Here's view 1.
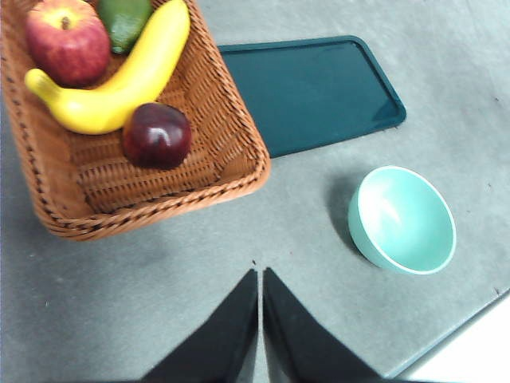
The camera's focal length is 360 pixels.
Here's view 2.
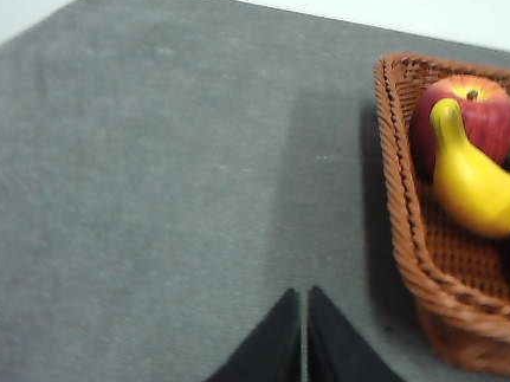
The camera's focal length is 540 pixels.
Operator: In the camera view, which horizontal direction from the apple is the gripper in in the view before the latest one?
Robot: right
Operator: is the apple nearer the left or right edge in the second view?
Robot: right
